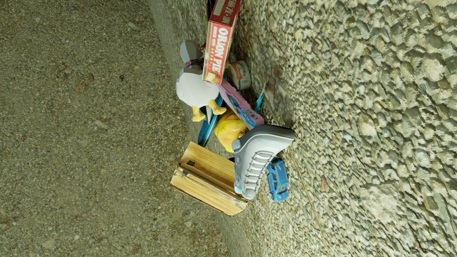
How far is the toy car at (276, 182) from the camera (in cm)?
86.7
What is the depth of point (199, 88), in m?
0.974
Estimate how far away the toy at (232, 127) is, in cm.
113.8
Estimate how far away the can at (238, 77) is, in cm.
94.4
